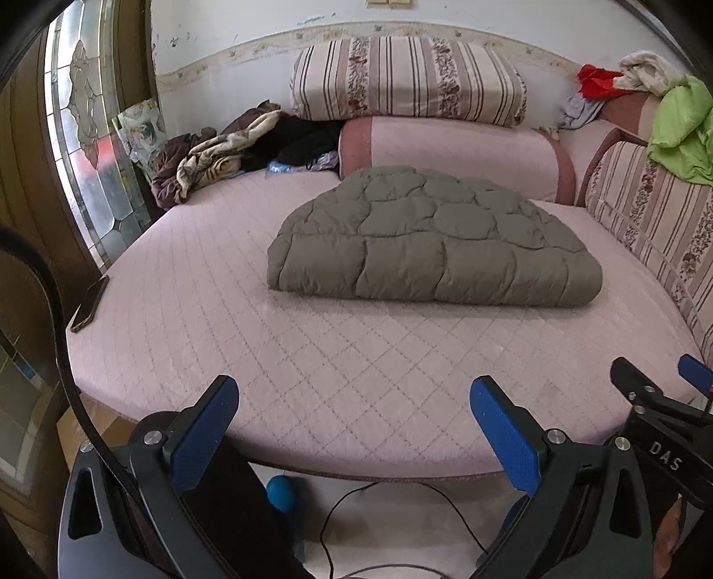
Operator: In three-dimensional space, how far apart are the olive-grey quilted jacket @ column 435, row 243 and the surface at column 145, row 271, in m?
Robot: 0.563 metres
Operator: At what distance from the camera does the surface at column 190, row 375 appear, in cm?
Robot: 28.8 centimetres
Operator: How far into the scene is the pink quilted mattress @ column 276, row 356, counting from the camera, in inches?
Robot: 12.2 inches
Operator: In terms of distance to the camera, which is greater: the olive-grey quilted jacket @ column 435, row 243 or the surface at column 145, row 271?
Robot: the surface at column 145, row 271
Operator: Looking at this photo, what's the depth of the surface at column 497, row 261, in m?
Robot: 0.318 metres
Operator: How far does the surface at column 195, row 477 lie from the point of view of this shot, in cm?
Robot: 6.4 centimetres
